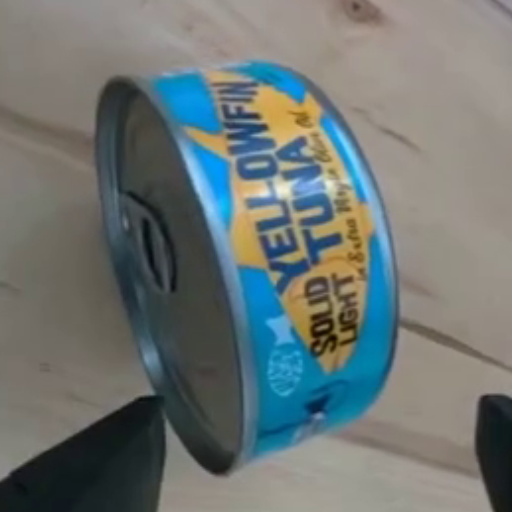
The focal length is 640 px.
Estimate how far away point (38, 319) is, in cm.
17.1
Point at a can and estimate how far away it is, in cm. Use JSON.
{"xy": [246, 222], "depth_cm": 10.3}
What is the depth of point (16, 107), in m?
0.159
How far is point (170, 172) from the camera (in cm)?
12.8
